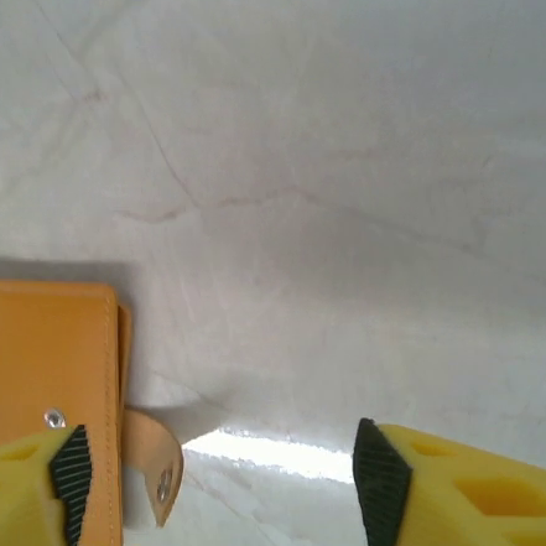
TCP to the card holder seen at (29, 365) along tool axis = 8.0 centimetres
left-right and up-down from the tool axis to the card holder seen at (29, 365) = left 7.2 centimetres and down 4.1 centimetres
